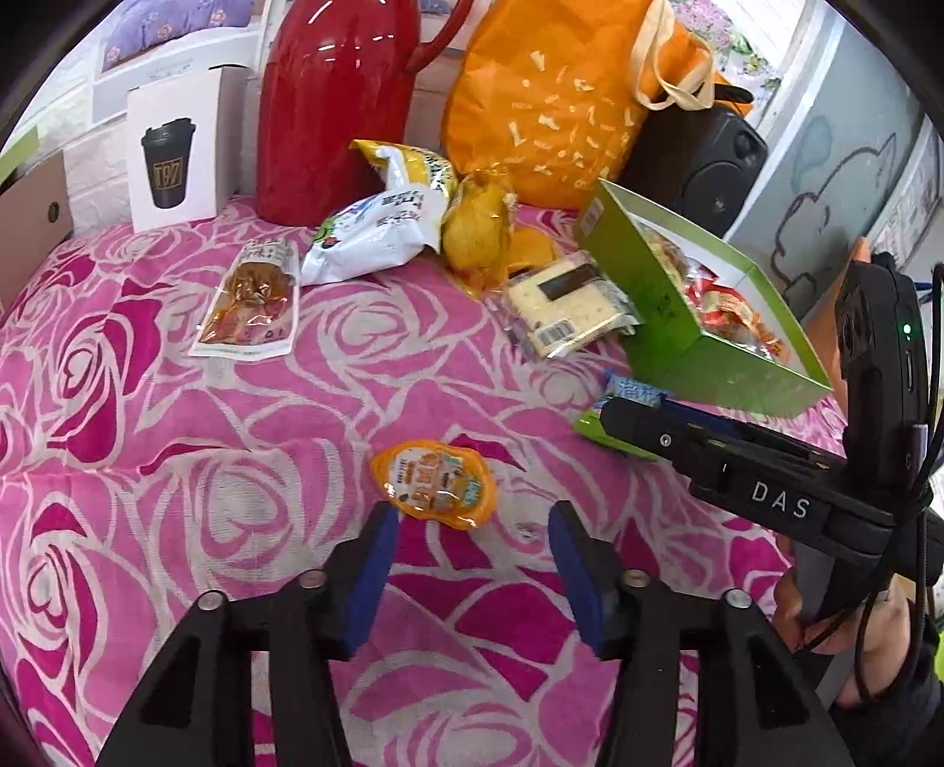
Estimate the physical length of the yellow packet at (434,480) from the picture. Reply in plain English.
Answer:
52 mm or so.
Which object lies further away from the lens, the white packet at (257,328) or the yellow packet at (434,480)? Reply in plain English.
Answer:
My answer is the white packet.
For a two-finger grasp, how wide is the yellow packet at (434,480)? Reply in plain English.
Answer:
Close to 31 mm.
What's the distance from my viewpoint to the rose-patterned pink cloth at (264,480)? Reply in plain English.
Answer:
Estimated at 128 mm.
